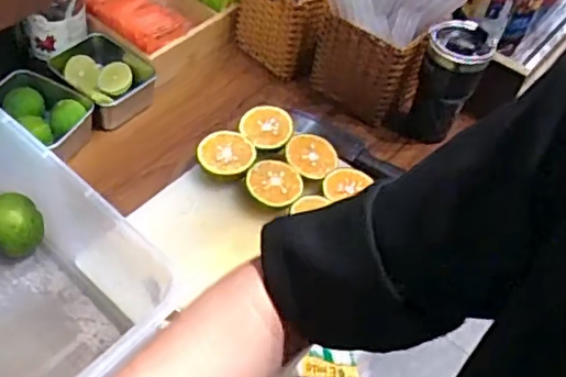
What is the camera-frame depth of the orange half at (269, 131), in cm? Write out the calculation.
Edge pixels: (237, 128), (293, 128)
Real size across the line of sight ≈ 7.4 cm
Apparent size = 293 - 237 = 56 px
Focal length ≈ 640 px
Distance = focal length · real size / apparent size = 640 · 7.4 / 56 = 84.6 cm
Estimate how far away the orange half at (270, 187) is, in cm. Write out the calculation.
Edge pixels: (244, 184), (303, 184)
Real size across the line of sight ≈ 7.2 cm
Apparent size = 303 - 244 = 59 px
Distance = focal length · real size / apparent size = 640 · 7.2 / 59 = 78.1 cm
